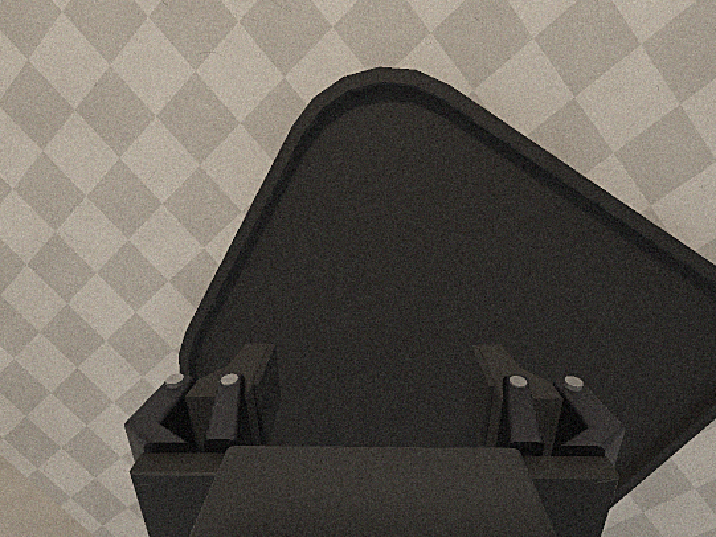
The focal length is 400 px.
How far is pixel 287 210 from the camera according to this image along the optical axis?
0.20m

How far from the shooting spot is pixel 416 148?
18.6 centimetres

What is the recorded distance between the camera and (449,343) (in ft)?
0.70

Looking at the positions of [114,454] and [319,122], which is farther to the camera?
[114,454]

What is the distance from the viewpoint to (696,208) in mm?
178

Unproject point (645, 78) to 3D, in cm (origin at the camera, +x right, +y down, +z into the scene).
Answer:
(12.3, -8.1, 16.7)

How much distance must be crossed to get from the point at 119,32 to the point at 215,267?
121mm

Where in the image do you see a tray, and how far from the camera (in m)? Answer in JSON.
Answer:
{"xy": [454, 262], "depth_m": 0.199}

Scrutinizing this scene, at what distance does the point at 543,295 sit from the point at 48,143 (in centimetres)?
27.0

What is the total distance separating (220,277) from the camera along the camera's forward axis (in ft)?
0.70

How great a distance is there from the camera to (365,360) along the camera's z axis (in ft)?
0.73

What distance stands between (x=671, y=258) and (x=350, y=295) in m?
0.16

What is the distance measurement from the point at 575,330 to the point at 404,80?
0.15m

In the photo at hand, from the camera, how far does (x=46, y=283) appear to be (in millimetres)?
241

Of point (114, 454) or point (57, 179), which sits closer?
point (57, 179)

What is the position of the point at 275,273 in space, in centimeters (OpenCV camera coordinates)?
(-4.4, 0.3, 21.5)

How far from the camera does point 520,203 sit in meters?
0.19
